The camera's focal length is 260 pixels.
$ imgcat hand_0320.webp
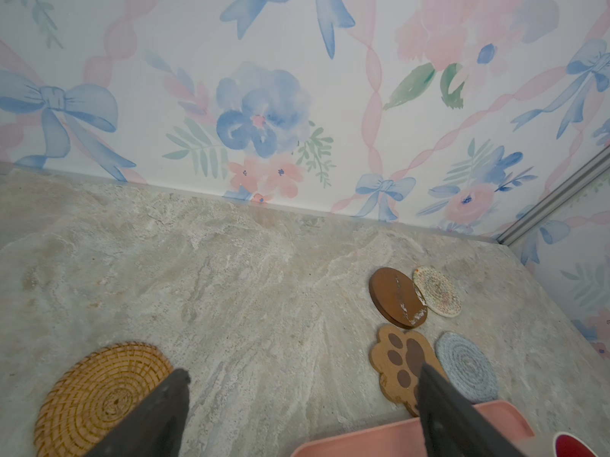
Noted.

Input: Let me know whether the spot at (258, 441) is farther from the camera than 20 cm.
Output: Yes
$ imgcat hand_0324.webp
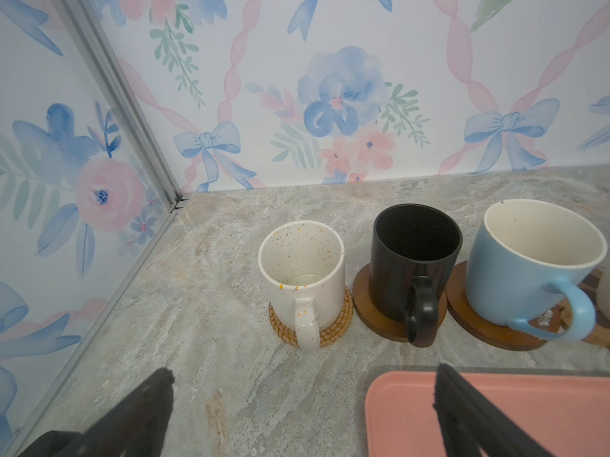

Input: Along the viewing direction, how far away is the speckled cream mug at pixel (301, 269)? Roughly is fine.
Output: Its depth is about 34 cm.
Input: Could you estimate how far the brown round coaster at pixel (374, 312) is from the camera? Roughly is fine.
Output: Roughly 30 cm.
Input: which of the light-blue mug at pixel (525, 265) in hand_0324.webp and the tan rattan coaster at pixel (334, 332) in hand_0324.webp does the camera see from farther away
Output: It would be the tan rattan coaster.
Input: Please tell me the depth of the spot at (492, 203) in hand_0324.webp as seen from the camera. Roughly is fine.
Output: 42 cm from the camera.
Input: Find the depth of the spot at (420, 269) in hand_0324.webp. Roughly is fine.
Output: Estimated at 23 cm.
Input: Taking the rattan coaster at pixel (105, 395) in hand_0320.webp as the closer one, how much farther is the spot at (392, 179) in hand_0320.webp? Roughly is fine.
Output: Looks like 31 cm.
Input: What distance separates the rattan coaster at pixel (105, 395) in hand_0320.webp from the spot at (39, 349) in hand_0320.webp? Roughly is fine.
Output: Roughly 8 cm in a straight line.
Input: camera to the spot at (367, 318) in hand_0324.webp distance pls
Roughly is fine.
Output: Somewhere near 30 cm.
